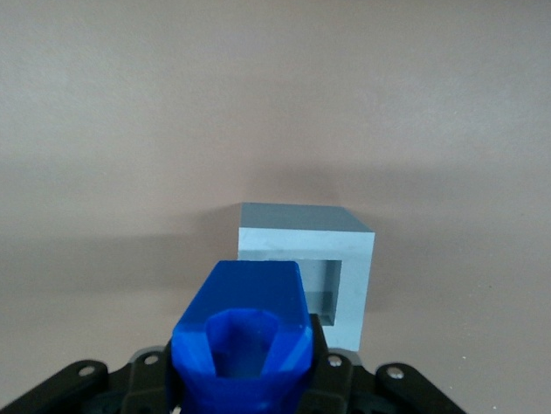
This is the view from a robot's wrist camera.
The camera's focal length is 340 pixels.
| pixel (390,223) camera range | 30.8 cm. |
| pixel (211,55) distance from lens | 26.4 cm. |
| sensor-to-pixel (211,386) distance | 10.1 cm. |
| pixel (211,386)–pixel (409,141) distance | 26.0 cm. |
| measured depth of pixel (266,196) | 29.2 cm. |
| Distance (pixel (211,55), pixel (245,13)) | 4.1 cm. |
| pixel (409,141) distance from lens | 29.3 cm. |
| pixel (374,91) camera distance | 28.1 cm. |
